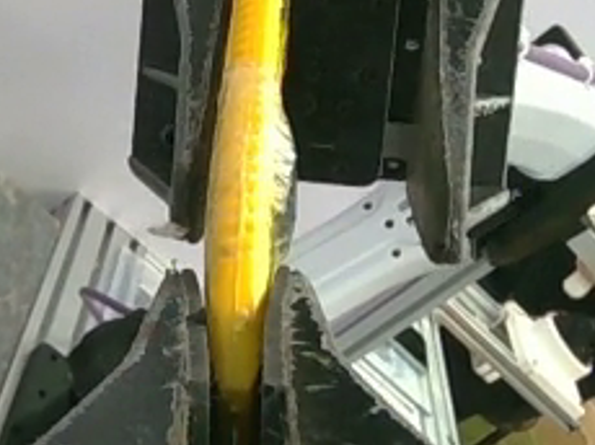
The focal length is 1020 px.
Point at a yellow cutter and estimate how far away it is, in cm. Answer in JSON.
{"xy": [241, 117], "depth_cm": 16.2}
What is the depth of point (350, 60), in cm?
24.6
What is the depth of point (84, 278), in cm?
88.0
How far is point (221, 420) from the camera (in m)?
0.120
